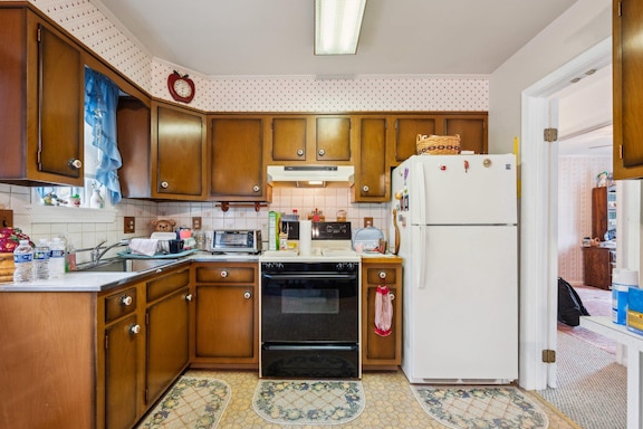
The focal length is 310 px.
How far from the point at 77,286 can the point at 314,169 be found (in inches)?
69.8

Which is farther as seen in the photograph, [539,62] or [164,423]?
[539,62]

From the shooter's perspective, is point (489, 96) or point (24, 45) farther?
point (489, 96)

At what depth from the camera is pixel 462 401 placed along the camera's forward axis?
78.6 inches

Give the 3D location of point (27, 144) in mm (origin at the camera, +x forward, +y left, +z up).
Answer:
(1348, 1326, 313)

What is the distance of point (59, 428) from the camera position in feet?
4.23

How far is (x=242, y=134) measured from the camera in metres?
2.70

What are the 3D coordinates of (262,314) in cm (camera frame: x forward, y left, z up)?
(225, 44, -74)

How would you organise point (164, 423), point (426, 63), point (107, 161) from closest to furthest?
point (164, 423)
point (107, 161)
point (426, 63)

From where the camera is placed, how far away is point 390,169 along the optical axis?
8.94ft

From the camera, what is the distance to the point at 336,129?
8.91ft

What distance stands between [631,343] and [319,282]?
1.58 metres

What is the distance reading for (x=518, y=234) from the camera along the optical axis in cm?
229

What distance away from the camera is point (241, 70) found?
8.61 ft

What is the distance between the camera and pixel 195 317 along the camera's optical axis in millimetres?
2307

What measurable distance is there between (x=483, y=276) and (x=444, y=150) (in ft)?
3.07

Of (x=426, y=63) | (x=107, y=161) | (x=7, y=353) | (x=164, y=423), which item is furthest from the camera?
(x=426, y=63)

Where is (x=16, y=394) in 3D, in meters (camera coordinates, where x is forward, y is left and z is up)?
(1.27, 1.33, -0.78)

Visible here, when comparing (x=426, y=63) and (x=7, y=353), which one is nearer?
(x=7, y=353)

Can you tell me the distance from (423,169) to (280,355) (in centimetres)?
167

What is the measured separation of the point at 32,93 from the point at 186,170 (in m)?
1.21

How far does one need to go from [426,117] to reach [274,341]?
7.34ft

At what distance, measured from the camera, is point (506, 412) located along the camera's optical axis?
189cm
